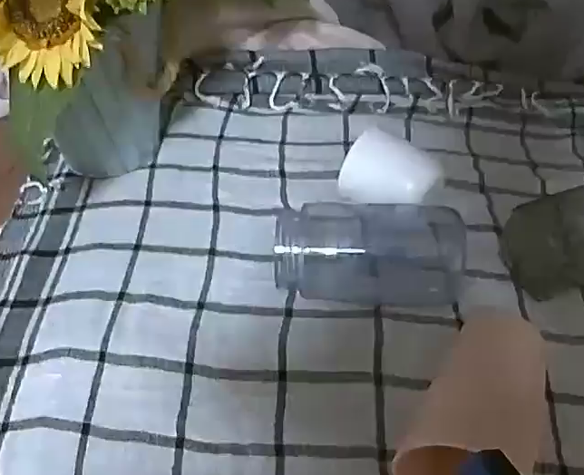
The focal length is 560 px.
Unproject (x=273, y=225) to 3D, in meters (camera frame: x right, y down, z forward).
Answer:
(-0.015, -0.010, 0.451)

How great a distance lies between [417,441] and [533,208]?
213mm

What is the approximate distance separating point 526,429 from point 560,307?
16.4cm

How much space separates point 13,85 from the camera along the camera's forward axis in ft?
1.24

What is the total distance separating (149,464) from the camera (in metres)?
0.30

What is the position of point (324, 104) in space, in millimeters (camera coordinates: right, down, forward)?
(36, -140, 579)

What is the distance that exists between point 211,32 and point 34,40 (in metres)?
0.26

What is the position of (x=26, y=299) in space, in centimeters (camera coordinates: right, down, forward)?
(-20.3, 4.5, 39.2)

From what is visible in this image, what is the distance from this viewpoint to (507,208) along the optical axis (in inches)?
18.44

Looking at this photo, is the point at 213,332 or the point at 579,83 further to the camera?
the point at 579,83

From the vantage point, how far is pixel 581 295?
397 mm

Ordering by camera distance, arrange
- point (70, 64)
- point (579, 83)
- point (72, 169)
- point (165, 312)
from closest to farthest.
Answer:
point (70, 64), point (165, 312), point (72, 169), point (579, 83)

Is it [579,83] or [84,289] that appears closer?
[84,289]

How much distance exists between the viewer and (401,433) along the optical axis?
0.32 metres

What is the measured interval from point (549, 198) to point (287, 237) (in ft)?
0.68

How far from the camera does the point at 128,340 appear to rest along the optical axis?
364 mm

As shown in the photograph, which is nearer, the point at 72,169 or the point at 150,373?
the point at 150,373

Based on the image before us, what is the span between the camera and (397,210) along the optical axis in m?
0.36

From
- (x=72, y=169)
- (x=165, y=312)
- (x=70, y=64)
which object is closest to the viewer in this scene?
(x=70, y=64)

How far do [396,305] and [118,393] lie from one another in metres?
0.20

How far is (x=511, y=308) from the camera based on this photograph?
38.9 cm

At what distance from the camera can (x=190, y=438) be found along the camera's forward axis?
1.031ft

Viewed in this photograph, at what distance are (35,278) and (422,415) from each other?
309mm
